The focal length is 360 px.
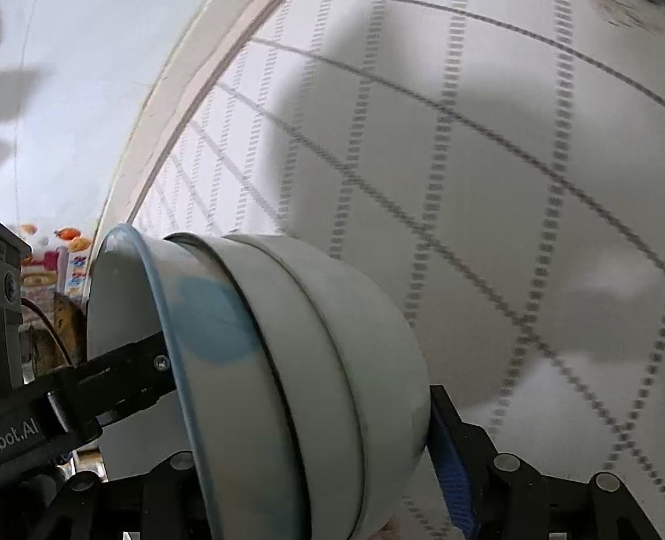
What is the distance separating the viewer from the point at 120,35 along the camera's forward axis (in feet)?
0.923

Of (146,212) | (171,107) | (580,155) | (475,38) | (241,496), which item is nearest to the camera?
(241,496)

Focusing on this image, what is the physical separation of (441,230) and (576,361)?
3.18 inches

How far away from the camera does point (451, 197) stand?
0.151 metres

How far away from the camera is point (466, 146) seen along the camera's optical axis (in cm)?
14.5

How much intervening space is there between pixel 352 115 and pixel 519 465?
0.187m

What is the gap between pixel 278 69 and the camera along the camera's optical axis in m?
0.249

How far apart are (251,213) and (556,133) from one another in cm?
21.1

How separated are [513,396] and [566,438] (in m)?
0.030

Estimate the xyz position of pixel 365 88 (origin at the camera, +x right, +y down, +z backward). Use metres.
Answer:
(0.018, -0.104, -0.187)

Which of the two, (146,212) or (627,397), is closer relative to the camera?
(627,397)

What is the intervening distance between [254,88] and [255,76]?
0.012 m

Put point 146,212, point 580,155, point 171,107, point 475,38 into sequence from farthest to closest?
point 146,212, point 171,107, point 475,38, point 580,155

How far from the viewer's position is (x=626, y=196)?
3.80 inches

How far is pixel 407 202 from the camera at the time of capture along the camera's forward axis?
0.551 feet

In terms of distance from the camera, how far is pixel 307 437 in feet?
0.216

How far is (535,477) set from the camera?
0.201 ft

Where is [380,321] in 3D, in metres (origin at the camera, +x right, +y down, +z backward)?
(0.013, 0.014, -0.098)

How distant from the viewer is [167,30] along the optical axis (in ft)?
0.998

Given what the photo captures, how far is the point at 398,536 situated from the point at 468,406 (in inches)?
3.84

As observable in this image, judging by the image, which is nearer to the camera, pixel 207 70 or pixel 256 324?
pixel 256 324

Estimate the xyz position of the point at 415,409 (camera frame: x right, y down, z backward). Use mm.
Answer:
(22, 37, -90)

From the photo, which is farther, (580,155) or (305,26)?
(305,26)
